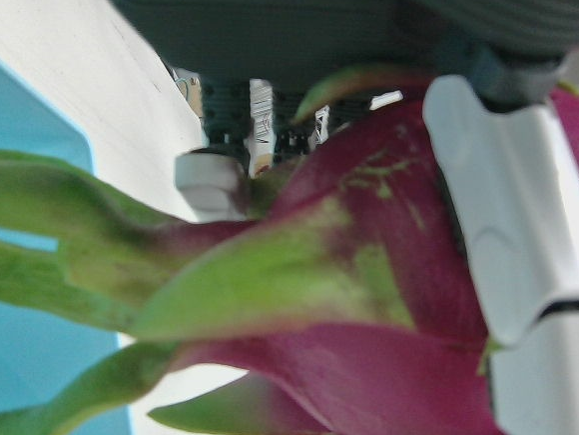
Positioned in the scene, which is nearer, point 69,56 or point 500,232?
point 500,232

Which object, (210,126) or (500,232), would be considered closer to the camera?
(500,232)

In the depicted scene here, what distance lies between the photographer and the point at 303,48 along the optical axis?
0.09m

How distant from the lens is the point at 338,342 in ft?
0.32

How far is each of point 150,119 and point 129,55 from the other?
0.404 ft

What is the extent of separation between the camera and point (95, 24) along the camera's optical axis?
72.7 cm

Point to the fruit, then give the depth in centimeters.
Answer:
[377,272], 8.8 centimeters

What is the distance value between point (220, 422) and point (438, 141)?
10.5 centimetres

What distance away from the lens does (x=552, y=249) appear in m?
0.06

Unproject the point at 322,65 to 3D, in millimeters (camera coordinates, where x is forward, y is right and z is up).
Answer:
(99, 7, 33)

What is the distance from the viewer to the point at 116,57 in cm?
79.4

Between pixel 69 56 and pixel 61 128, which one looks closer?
pixel 61 128

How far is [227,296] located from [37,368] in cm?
27.0

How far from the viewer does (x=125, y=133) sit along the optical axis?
2.424 feet

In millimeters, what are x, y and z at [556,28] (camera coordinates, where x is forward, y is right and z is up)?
(62, 37, 26)

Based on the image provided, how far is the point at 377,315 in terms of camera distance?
0.285ft

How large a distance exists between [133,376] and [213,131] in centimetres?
7.1

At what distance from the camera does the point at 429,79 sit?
9.5 centimetres
